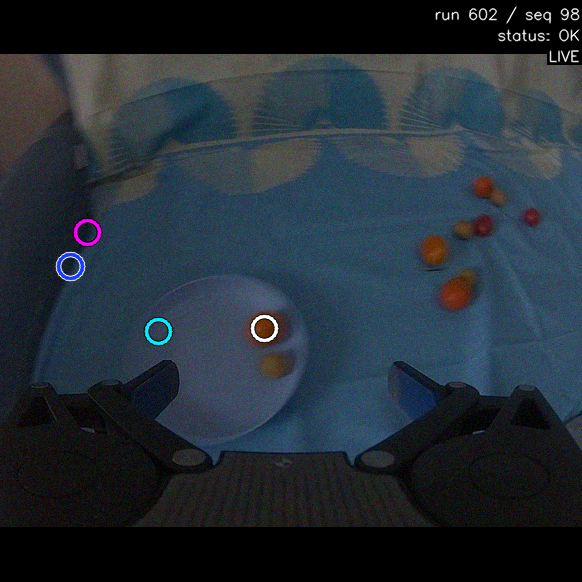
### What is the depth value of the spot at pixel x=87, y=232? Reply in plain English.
Maybe 19.8 inches.

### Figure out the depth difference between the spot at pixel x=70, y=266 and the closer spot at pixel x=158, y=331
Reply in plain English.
About 3.3 inches.

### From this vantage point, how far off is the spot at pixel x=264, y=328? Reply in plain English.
12.9 inches from the camera.

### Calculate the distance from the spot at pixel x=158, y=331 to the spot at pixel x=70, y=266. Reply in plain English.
Straight line: 9.4 inches.

